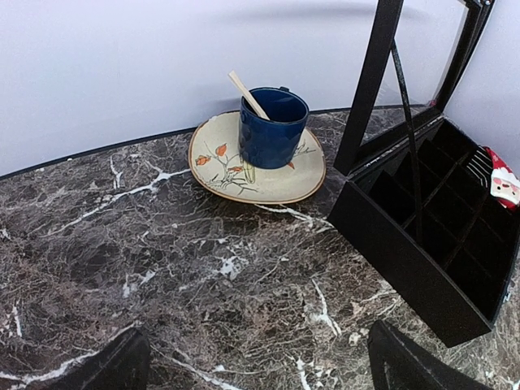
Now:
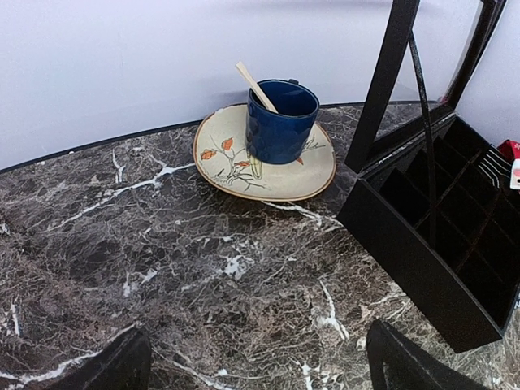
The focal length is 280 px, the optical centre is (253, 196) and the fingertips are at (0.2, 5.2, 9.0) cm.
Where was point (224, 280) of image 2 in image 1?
[220, 280]
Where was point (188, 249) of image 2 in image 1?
[185, 250]
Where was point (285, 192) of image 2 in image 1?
[277, 196]
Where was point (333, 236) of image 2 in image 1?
[324, 236]
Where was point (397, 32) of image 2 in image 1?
[380, 40]
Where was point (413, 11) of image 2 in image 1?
[395, 20]
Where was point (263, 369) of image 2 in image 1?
[259, 365]
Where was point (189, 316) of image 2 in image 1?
[187, 315]
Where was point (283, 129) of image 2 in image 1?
[274, 135]
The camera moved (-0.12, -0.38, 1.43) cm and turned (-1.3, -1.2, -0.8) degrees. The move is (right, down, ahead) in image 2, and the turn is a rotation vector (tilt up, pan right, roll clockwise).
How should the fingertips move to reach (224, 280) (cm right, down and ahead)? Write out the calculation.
Same point in image 1: (220, 280)
Lens distortion: small
With the camera's turn undone = (220, 280) rotated by (1.3, 1.2, 0.8) degrees = (225, 273)
Parallax in y = 273 - 280 = -7 px, too small to triangulate
Depth by eye ~ 28.1 cm
Right of the camera ~ -3.0 cm
Down from the camera ~ 8.8 cm
From the fingertips = (right, down, depth) - fingertips = (-3.0, 8.8, 28.1) - (0.2, 5.2, 9.0) = (-3.2, 3.6, 19.1) cm
Is that point where the fingertips would close? no
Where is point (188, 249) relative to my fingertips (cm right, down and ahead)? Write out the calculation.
Same point in image 1: (185, 250)
Lens distortion: small
With the camera's turn undone = (185, 250) rotated by (1.3, 1.2, 0.8) degrees = (191, 242)
Parallax in y = 242 - 249 = -7 px, too small to triangulate
Depth by eye ~ 29.9 cm
Right of the camera ~ -7.1 cm
Down from the camera ~ 5.8 cm
From the fingertips = (right, down, depth) - fingertips = (-7.1, 5.8, 29.9) - (0.2, 5.2, 9.0) = (-7.3, 0.6, 20.9) cm
Is that point where the fingertips would close? no
